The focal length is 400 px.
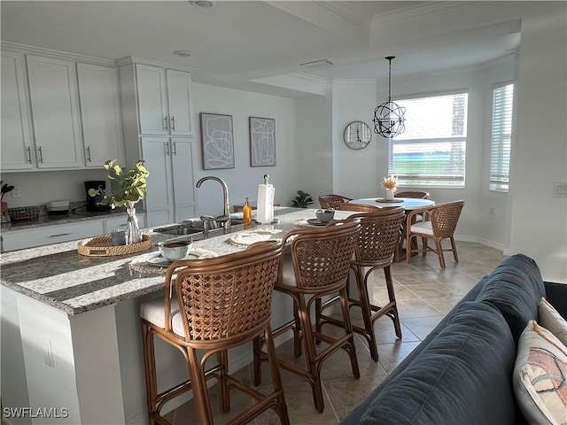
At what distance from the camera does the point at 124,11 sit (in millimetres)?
2758

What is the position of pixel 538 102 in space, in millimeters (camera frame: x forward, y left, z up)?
(3111, -1960, 849)

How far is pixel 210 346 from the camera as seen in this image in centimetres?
160

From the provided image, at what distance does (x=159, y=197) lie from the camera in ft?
14.3

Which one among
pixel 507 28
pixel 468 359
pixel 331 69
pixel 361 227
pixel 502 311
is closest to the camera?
pixel 468 359

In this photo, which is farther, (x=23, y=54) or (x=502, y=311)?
(x=23, y=54)

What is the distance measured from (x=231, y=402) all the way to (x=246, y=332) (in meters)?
0.84

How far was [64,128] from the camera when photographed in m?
3.80

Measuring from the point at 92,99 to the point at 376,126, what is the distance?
4.07m

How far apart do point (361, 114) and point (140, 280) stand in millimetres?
5952

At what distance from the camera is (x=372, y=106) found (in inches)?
271

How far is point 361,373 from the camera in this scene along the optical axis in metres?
2.59

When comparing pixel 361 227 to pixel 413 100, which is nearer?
pixel 361 227

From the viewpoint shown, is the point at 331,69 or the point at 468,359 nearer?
the point at 468,359

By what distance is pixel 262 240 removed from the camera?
227 centimetres

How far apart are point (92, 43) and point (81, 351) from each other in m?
2.97

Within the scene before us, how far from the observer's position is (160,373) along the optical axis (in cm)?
209

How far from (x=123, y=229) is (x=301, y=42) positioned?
2.39m

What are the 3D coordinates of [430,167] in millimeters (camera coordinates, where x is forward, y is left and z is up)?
(6684, -2424, 740)

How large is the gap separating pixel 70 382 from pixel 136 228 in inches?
35.4

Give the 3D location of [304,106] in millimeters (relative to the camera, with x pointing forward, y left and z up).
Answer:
(6984, -360, 1829)

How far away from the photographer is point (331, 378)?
2.54 meters

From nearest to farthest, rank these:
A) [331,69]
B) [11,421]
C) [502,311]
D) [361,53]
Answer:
[502,311] → [11,421] → [361,53] → [331,69]
